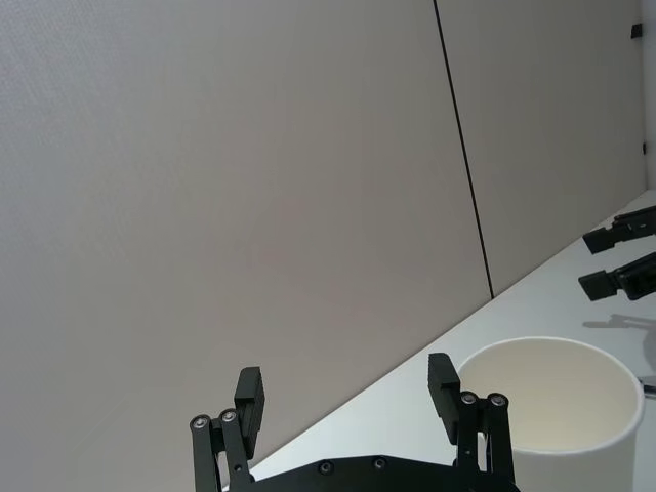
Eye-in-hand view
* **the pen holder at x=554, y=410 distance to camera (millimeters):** 239
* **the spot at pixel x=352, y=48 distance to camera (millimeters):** 371
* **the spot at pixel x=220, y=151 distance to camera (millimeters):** 323
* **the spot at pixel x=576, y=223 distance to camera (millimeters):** 587
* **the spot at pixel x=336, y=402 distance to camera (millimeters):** 406
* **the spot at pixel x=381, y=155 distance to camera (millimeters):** 401
